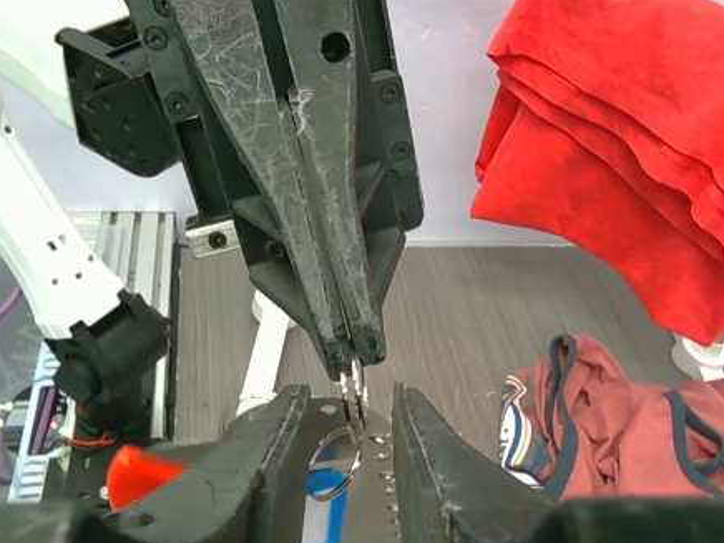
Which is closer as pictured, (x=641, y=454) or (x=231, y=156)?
(x=231, y=156)

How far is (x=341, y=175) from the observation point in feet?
0.517

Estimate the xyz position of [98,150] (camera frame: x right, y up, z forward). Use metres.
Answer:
(-0.130, 0.059, 0.326)

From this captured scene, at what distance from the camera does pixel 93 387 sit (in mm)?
521

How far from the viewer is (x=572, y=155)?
2.064 ft

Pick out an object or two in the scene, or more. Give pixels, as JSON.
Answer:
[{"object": "keyring", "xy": [354, 401]}]

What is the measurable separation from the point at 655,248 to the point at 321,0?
53.2cm

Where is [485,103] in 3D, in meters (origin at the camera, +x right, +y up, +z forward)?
(0.150, 0.202, 0.809)

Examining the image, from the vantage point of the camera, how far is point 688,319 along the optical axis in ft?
2.018

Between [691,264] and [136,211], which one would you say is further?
[136,211]

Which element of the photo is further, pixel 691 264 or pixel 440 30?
pixel 440 30

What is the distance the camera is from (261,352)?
67.6cm

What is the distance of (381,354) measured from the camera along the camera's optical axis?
144mm

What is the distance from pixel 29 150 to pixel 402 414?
2.547ft

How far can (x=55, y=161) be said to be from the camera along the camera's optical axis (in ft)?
2.572

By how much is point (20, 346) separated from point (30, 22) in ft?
1.439

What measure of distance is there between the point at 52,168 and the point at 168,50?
0.686 meters

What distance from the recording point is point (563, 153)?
63.1 centimetres
